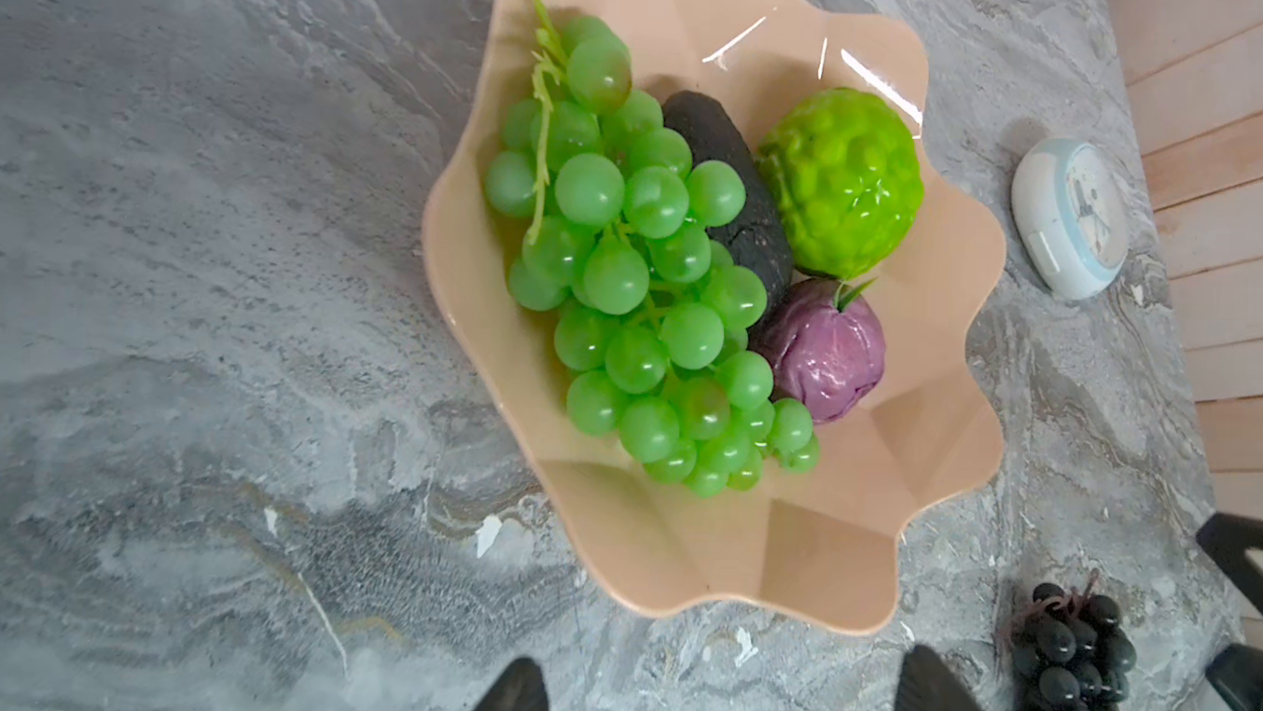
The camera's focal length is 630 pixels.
Operator: Grasp planning: width of the bumpy lime-green ball @ (835,160)?
Robot: About 0.057 metres.
Operator: Find the depth of the small white clock @ (1071,215).
Robot: Approximately 0.405 metres.
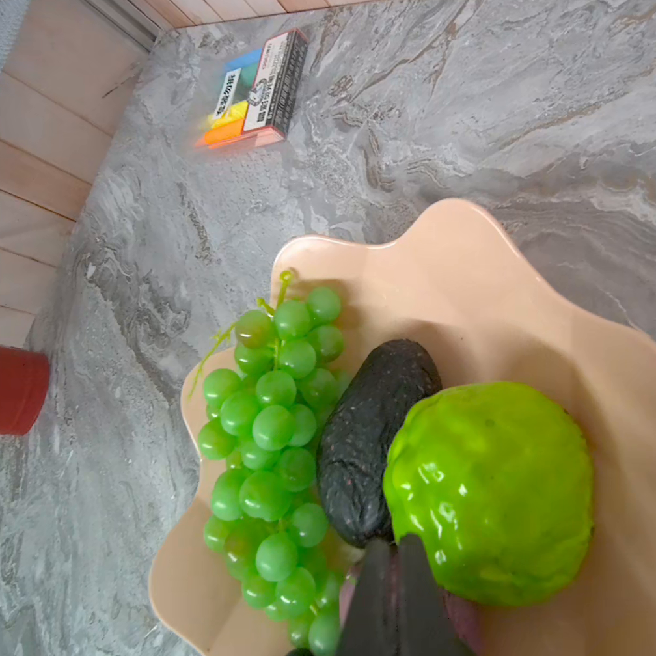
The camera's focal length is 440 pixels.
Operator: Find the depth of the bumpy lime-green ball @ (489,476).
Robot: Approximately 0.139 metres.
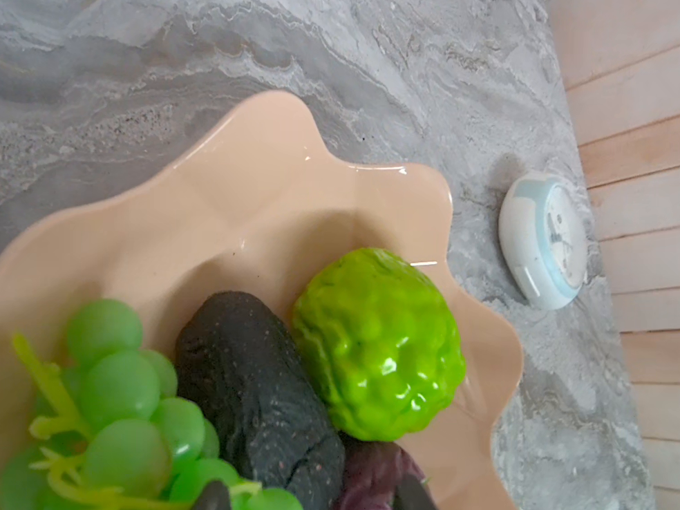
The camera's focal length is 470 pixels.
Operator: Find the depth of the small white clock @ (542,235).
Robot: Approximately 0.361 metres.
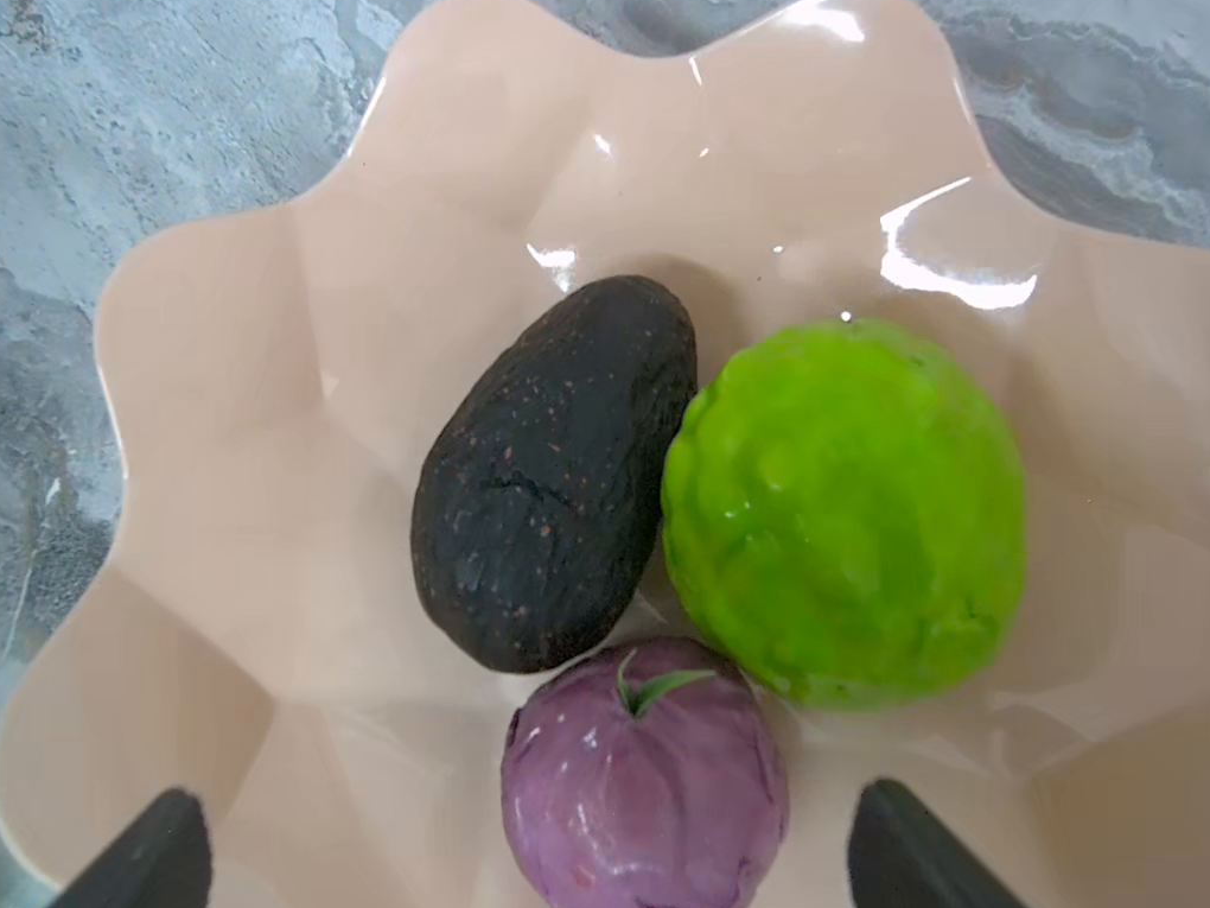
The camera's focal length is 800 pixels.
Operator: Find the depth of the dark avocado @ (541,482).
Robot: Approximately 0.169 metres.
